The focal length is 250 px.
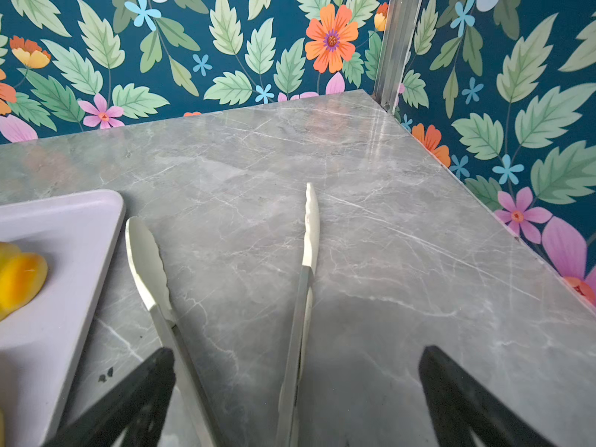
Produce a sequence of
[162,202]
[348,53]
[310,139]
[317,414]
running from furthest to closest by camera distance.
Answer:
[348,53]
[310,139]
[162,202]
[317,414]

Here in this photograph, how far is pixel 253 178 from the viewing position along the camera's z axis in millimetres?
289

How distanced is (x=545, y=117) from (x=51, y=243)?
0.486 metres

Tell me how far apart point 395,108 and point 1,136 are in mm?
642

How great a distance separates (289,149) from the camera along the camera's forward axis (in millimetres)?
325

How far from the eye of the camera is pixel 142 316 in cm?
19.0

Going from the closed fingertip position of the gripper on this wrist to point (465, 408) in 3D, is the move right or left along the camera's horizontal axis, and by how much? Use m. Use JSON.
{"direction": "right", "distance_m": 0.048}

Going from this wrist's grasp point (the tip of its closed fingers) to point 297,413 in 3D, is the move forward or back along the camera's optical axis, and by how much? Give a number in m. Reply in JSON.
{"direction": "forward", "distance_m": 0.055}

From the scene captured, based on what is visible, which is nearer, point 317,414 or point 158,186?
point 317,414

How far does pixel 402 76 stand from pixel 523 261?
0.344 meters

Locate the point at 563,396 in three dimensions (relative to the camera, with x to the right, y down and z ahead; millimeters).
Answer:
(157, 97, 152)

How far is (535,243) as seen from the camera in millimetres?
278

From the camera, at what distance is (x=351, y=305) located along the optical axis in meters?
0.191

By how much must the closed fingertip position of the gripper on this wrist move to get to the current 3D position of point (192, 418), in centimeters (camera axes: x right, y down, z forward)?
(-5.5, 5.0, 4.1)

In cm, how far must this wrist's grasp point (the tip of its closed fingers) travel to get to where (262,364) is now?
8.5

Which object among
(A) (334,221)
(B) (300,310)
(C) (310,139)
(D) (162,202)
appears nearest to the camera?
(B) (300,310)

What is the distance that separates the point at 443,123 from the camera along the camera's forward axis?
364mm

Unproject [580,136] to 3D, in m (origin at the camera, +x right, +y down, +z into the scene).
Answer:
(0.250, -0.073, 0.220)

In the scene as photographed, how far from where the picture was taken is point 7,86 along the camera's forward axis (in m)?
0.338

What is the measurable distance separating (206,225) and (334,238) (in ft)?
0.410

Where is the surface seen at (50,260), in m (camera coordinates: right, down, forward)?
(-0.220, 0.031, 0.222)

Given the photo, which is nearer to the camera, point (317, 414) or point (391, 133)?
point (317, 414)

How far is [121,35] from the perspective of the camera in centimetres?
33.0

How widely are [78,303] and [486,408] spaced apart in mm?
256

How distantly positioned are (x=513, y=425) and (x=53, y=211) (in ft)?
1.218

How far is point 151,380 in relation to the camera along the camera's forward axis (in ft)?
0.266

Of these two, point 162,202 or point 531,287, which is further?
point 162,202
